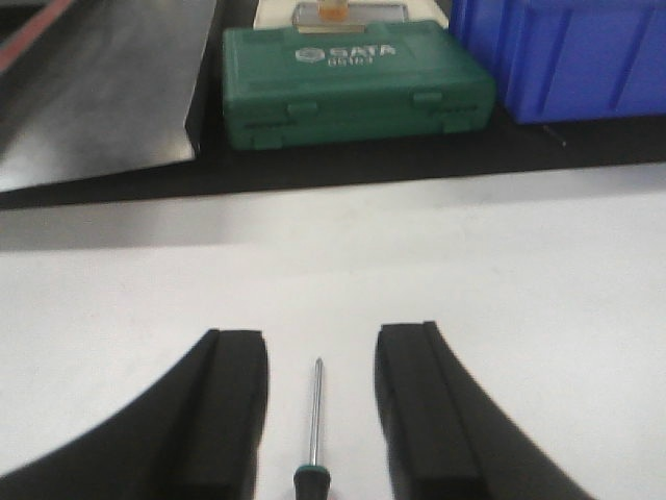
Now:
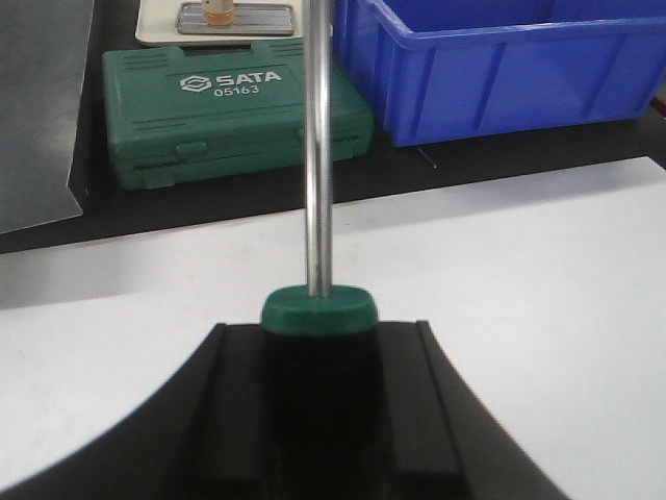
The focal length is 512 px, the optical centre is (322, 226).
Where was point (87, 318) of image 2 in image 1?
[190, 263]
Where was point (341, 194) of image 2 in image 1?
[455, 168]
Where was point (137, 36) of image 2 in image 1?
[255, 26]
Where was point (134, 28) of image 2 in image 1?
[252, 21]
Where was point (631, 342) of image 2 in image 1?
out of view
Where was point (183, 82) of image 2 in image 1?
[298, 53]
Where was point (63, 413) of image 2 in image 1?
[159, 344]
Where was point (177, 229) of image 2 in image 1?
[281, 193]
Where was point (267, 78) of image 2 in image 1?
[382, 52]
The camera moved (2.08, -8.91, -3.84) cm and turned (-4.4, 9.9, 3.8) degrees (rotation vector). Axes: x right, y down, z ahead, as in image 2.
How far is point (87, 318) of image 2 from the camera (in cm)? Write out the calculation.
In image 1: (190, 263)
Lens distortion: small
Without the rotation = (190, 263) rotated by (4.4, -9.9, -3.8) degrees = (93, 237)
Parallax in y = 237 - 318 = -81 px
Pixels from centre = 237 - 226 = 11 px
Depth = (focal length * move down - pixels from centre * move ahead) / parallax = (512 * (-8.91) - 11 * (-3.84)) / (-81) = (-4561.92 - (-42.24)) / (-81) = -4519.68 / (-81) = 55.8 cm
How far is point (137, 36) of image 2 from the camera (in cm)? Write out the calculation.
In image 1: (255, 26)
Lens distortion: small
Without the rotation = (255, 26) rotated by (4.4, -9.9, -3.8) degrees = (142, -22)
Parallax in y = -22 - 36 = -58 px
Pixels from centre = -22 - 226 = -248 px
Depth = (focal length * move down - pixels from centre * move ahead) / parallax = (512 * (-8.91) - (-248) * (-3.84)) / (-58) = (-4561.92 - 952.32) / (-58) = -5514.24 / (-58) = 95.1 cm
